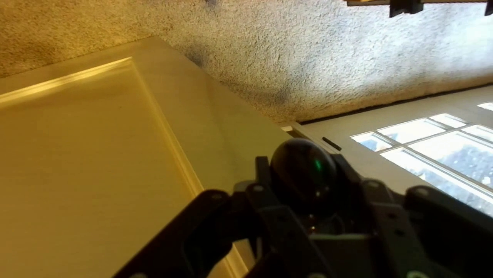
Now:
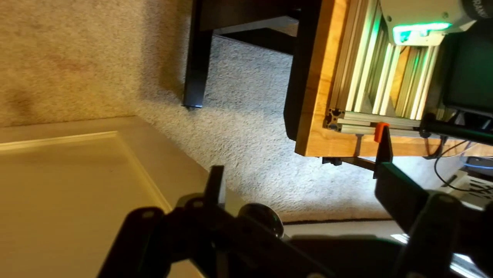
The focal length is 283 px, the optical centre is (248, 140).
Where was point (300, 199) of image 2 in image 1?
[360, 83]
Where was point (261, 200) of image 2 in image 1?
[314, 94]
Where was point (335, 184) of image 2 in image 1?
[404, 58]
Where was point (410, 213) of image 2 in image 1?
on the gripper
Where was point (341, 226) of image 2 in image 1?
[413, 106]
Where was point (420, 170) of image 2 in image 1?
out of view
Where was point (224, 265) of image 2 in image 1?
on the gripper
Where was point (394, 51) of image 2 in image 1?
out of view
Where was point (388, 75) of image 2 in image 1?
out of view
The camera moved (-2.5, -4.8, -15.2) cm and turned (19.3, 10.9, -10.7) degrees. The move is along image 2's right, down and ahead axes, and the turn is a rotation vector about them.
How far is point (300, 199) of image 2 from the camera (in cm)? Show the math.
Same point in image 1: (360, 83)
Lens distortion: small
With the camera's turn undone = (360, 83) rotated by (-19.3, -10.9, 10.7) degrees = (301, 195)
Disparity in y = 195 − 199 = -4 px, too small to triangulate
Estimated depth ≈ 161.9 cm
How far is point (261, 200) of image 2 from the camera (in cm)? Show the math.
Same point in image 1: (314, 94)
Lens distortion: small
With the camera's turn undone = (314, 94) rotated by (-19.3, -10.9, 10.7) degrees = (257, 198)
Disparity in x = 257 − 261 = -4 px, too small to triangulate
Estimated depth ≈ 148.5 cm
